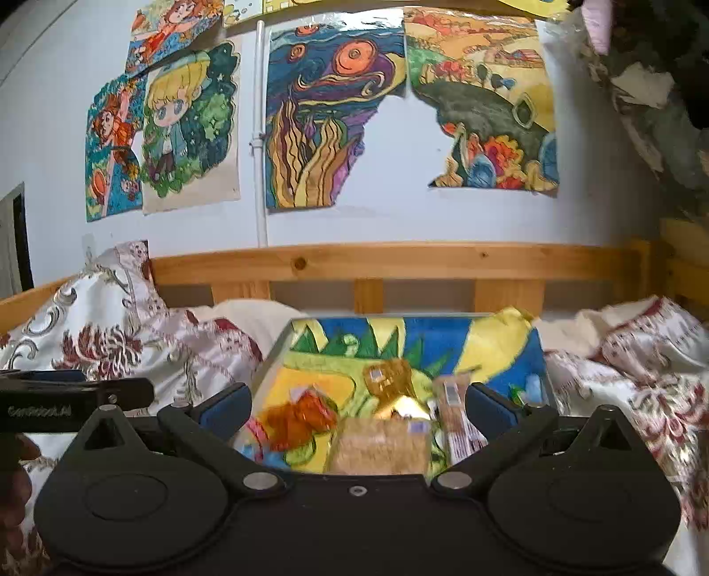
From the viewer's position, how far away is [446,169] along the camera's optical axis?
1.647 ft

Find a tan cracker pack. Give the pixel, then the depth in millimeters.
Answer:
(380, 445), 309 millimeters

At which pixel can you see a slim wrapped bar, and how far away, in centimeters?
(456, 420), 30.3 centimeters

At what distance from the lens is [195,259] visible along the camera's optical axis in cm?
54.2

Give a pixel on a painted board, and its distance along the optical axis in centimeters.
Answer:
[496, 349], 41.4 centimeters

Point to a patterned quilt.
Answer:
(642,377)

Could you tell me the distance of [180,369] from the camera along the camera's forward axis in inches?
16.27

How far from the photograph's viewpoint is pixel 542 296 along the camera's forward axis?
1.525 feet

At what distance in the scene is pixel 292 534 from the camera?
0.04 m

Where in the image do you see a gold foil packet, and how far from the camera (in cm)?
(390, 377), 39.7 cm

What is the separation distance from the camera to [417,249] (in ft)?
1.57

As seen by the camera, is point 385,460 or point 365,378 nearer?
point 385,460

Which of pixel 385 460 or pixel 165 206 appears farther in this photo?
pixel 165 206

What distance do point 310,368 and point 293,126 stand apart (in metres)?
0.41

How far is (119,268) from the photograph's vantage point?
0.45 metres

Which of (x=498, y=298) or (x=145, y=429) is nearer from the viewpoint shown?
(x=145, y=429)

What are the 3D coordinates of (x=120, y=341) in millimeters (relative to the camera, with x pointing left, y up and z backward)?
(331, -50, -376)

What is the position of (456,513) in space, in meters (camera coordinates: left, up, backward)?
(-0.017, -0.035, -0.047)

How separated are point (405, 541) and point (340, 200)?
1.791ft

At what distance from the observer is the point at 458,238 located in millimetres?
528

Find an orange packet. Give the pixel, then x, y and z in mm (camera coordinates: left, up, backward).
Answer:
(301, 419), at (61, -123, -344)

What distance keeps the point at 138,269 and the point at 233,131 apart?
1.011 ft

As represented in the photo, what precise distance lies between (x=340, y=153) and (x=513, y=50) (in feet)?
1.25
